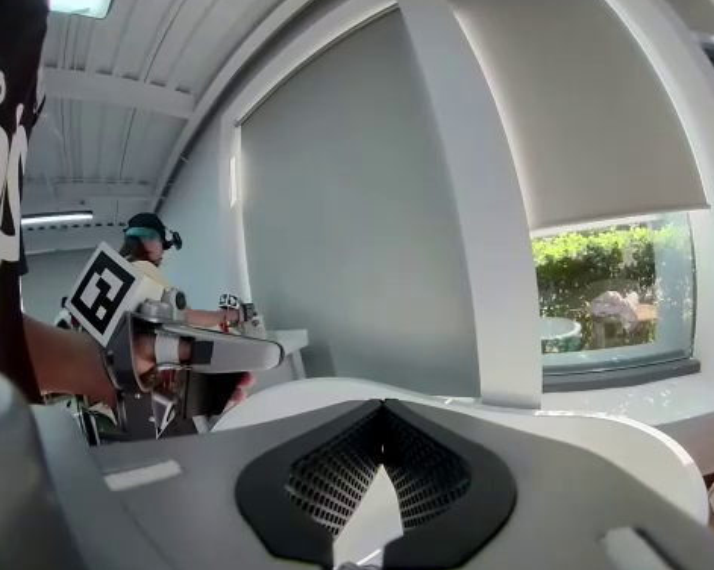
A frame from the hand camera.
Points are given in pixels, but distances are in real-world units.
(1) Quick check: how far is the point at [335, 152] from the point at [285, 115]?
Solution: Approximately 59.6cm.
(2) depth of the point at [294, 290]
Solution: Approximately 135.3cm.
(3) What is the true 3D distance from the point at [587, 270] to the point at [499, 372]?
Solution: Approximately 58.6cm.
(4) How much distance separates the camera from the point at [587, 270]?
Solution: Approximately 65.5cm.
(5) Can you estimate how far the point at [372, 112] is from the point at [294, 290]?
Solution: Approximately 102.7cm.
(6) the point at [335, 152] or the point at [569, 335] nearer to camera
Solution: The point at [569, 335].
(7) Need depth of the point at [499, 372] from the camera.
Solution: Approximately 61.3cm.
